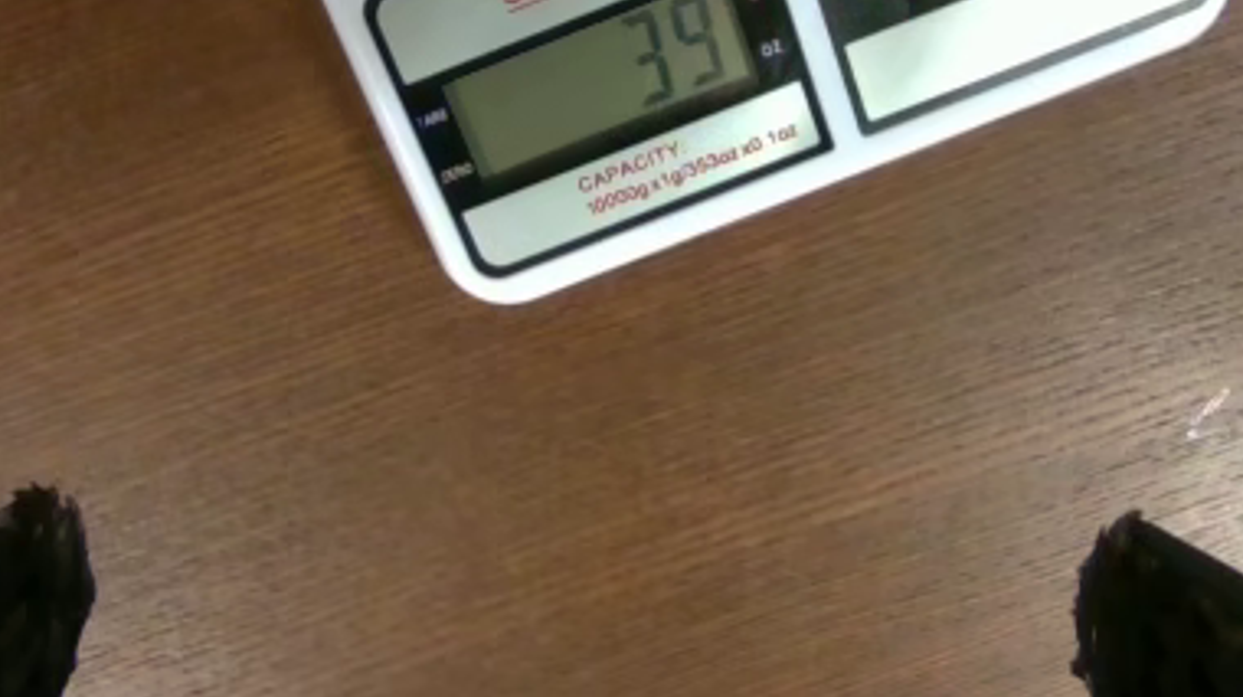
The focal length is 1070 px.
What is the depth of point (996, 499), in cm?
22.0
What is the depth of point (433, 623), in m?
0.22
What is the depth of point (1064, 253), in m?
0.21
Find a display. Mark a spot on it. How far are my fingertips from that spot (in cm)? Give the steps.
Where the fingertips would meet: at (593, 571), depth ≈ 9.5 cm
Display: at (655, 57), depth ≈ 18.6 cm
Forward = object depth - fingertip depth = 18.6 - 9.5 = 9.1 cm
Right of the fingertips ≈ 1.0 cm
Down from the fingertips ≈ -5.8 cm
Distance = sqrt(forward^2 + right^2 + down^2) = sqrt(9.1^2 + 1.0^2 + (-5.8)^2) = 10.8 cm
